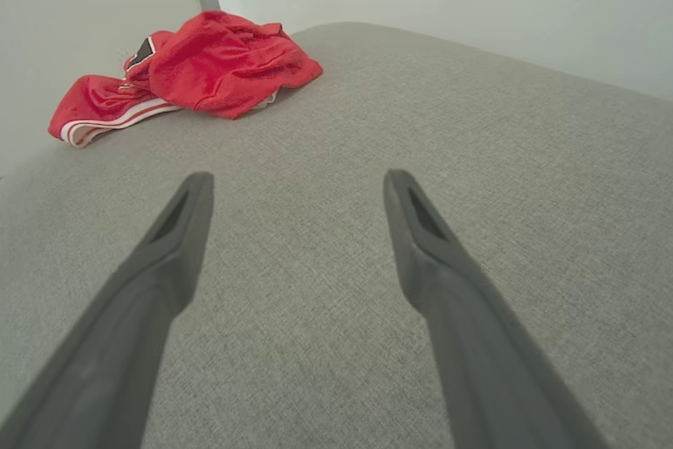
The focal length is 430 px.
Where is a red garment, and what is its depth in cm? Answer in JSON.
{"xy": [210, 68], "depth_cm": 39.3}
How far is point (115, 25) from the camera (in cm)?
96.2
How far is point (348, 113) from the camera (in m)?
0.35
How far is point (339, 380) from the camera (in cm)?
18.1
